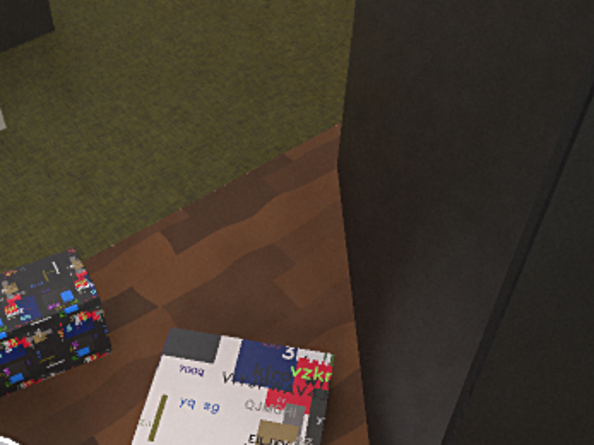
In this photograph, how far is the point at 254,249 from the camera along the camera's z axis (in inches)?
28.70

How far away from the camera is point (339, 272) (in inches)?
28.04

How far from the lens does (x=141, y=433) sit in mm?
549

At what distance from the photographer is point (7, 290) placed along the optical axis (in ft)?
1.900

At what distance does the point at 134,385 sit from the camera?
61.1 centimetres
